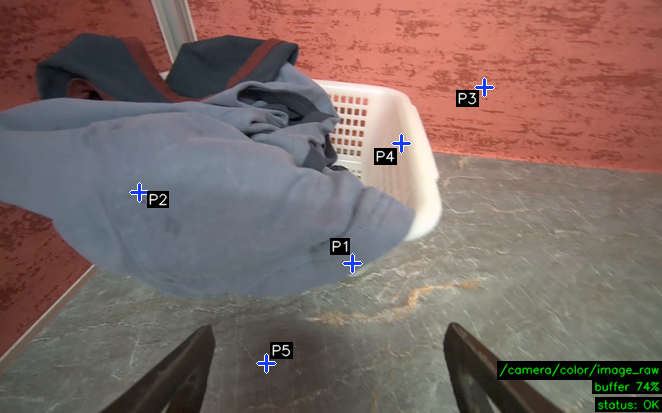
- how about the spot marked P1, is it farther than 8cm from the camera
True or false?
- true
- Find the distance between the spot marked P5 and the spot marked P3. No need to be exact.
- approx. 46cm
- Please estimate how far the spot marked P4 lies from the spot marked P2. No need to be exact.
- approx. 22cm
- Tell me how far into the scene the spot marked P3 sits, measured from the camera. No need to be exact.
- approx. 37cm
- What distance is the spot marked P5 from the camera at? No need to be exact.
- approx. 18cm
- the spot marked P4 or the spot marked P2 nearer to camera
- the spot marked P2
